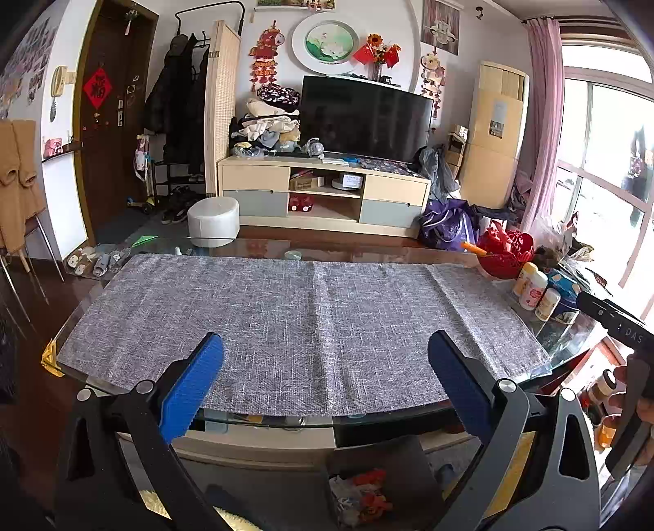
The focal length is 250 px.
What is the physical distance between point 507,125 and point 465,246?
1653 mm

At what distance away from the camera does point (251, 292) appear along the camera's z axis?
19.51 inches

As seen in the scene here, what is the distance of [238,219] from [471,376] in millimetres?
1538

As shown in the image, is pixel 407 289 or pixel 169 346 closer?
pixel 169 346

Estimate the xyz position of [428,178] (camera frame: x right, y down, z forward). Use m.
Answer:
(0.751, -0.628, 1.696)

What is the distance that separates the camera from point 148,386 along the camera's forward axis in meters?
0.062

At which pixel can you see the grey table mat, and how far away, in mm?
(294,319), 446 mm

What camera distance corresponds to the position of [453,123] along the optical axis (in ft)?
6.071

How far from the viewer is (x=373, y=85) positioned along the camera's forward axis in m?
1.636

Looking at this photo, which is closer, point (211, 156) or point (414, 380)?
point (414, 380)

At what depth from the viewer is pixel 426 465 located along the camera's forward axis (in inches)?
13.12

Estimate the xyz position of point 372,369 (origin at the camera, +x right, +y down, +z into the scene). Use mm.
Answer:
(70, 166, 364)

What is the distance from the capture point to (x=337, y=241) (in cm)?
168.5

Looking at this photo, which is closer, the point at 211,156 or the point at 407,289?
the point at 407,289

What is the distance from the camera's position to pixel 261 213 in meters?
1.681

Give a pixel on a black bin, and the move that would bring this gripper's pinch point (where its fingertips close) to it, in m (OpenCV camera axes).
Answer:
(408,461), offset (0.152, 0.338, 0.214)

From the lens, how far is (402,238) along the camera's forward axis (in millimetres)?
1836

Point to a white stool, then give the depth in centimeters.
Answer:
(213,220), 123.3 centimeters

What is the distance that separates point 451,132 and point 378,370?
6.850 feet

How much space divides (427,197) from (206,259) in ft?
5.227
